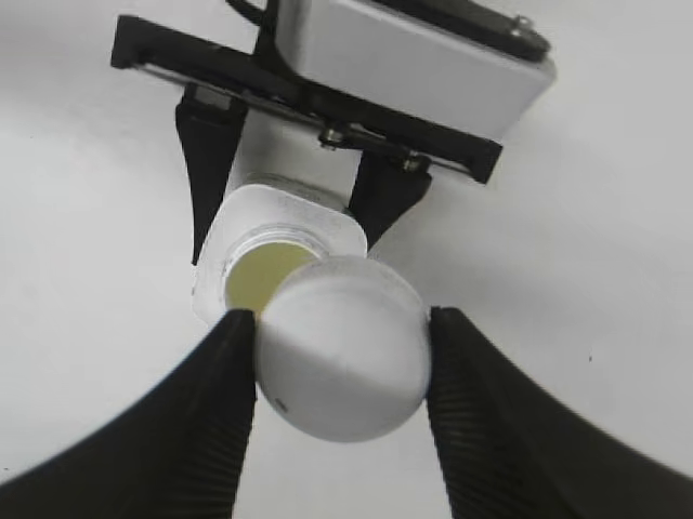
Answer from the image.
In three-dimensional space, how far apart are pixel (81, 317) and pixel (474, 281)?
0.218 m.
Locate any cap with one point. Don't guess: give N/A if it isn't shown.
(341, 363)
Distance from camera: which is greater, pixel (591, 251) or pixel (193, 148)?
Pixel (591, 251).
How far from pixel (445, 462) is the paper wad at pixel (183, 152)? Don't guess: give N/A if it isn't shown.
N/A
